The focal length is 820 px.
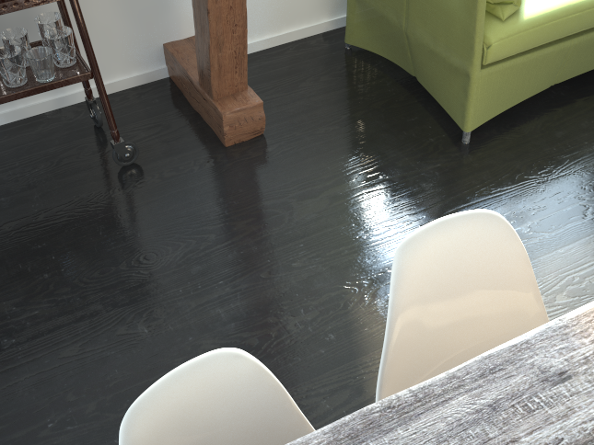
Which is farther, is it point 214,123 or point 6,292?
point 214,123

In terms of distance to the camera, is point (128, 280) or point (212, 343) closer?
point (212, 343)

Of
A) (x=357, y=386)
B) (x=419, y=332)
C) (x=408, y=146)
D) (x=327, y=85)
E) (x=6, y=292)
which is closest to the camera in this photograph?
(x=419, y=332)

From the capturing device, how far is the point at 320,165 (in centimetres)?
304

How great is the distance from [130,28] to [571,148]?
1813mm

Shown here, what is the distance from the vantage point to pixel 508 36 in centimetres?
291

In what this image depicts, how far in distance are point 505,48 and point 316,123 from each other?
777 mm

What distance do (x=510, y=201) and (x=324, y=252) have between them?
2.27 ft

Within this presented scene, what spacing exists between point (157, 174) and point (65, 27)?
0.60 m

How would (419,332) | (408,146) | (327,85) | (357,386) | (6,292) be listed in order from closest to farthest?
1. (419,332)
2. (357,386)
3. (6,292)
4. (408,146)
5. (327,85)

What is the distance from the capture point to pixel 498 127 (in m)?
3.18

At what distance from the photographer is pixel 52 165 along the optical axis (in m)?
3.11

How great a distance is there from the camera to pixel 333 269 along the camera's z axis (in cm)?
262

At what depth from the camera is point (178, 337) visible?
242 cm

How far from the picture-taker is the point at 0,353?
2.40 meters

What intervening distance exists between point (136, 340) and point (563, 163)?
166 cm

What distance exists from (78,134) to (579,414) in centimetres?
249

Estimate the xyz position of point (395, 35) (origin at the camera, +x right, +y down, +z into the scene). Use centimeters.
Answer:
(40, -76, 335)

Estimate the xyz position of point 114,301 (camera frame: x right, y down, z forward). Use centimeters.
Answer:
(-57, 25, 255)

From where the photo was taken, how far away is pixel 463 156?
305 cm

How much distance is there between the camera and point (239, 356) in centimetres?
135

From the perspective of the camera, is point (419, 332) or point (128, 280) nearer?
point (419, 332)

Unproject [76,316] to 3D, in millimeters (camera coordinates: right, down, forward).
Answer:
(-677, 290, 2505)
